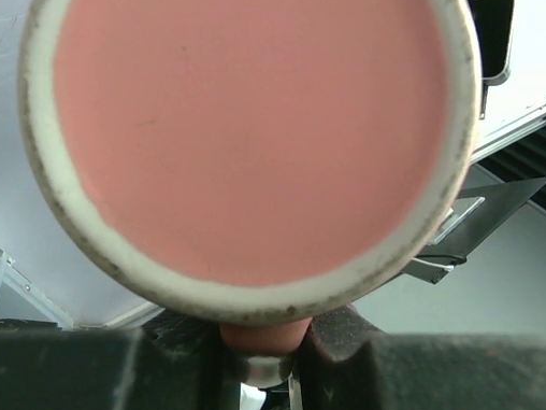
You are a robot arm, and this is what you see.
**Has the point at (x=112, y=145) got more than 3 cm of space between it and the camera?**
Yes.

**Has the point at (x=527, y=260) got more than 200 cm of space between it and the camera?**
Yes.

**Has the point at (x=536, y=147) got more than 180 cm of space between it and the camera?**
Yes.

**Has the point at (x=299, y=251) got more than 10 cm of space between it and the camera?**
No.

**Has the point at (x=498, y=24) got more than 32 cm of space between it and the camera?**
No.

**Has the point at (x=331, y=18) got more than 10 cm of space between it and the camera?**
No.

